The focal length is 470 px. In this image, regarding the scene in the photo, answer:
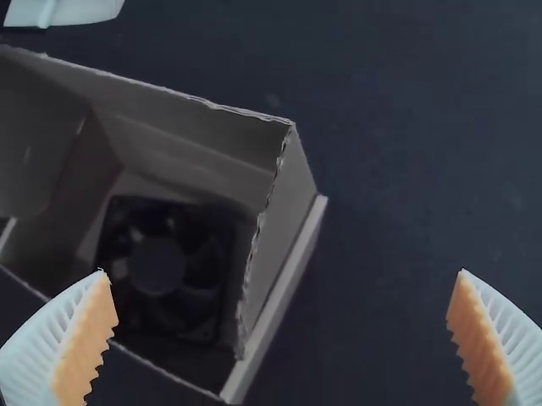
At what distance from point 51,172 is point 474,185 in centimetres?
33.6

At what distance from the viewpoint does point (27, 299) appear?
0.326m

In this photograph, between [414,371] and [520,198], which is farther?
[520,198]

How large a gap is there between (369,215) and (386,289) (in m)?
0.061

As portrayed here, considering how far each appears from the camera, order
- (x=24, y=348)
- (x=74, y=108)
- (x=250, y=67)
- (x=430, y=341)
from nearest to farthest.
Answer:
1. (x=24, y=348)
2. (x=74, y=108)
3. (x=430, y=341)
4. (x=250, y=67)

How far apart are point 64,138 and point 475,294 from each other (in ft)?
0.864

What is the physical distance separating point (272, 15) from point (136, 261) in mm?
302

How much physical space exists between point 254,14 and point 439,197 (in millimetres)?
271

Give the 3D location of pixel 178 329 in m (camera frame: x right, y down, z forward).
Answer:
(-0.066, 0.078, 0.299)

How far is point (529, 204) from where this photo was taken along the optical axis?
0.366 metres

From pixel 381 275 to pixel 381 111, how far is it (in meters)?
0.153

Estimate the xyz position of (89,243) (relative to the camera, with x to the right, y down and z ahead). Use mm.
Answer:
(-150, 24, 345)

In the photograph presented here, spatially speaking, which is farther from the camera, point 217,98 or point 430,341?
point 217,98

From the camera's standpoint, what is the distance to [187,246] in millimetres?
317

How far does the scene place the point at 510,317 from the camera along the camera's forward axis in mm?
104

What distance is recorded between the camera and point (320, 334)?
320mm

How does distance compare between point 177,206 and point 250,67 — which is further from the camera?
point 250,67

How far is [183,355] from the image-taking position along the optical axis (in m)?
0.310

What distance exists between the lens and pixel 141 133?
299mm

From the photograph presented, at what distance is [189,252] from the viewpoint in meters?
0.314

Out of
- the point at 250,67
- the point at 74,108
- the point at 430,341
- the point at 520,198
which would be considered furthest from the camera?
the point at 250,67

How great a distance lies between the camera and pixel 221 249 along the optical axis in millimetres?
326

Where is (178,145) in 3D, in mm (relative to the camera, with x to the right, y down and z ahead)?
(-65, -45, 298)
